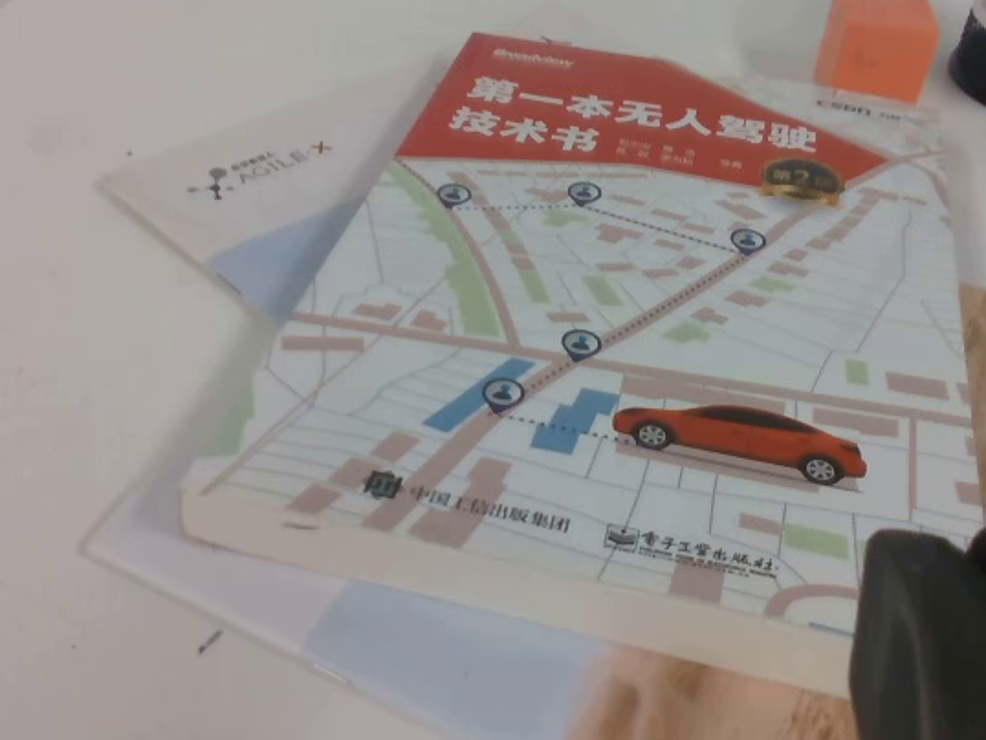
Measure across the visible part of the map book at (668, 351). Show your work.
Actual size ≈ 18.9 cm
Endpoints: (319, 268), (970, 424)
Apparent size = √((970 − 319)² + (424 − 268)²) = 669 px
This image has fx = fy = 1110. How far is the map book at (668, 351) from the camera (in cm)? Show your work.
Distance from the camera = focal length × actual size ÷ apparent size = 1110 × 18.9 ÷ 669 = 31.4 cm
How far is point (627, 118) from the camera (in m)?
0.414
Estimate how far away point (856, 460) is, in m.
0.276
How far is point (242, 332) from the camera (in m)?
0.336
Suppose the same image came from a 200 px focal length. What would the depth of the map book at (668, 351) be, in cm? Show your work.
Distance from the camera = focal length × actual size ÷ apparent size = 200 × 18.9 ÷ 669 = 5.7 cm
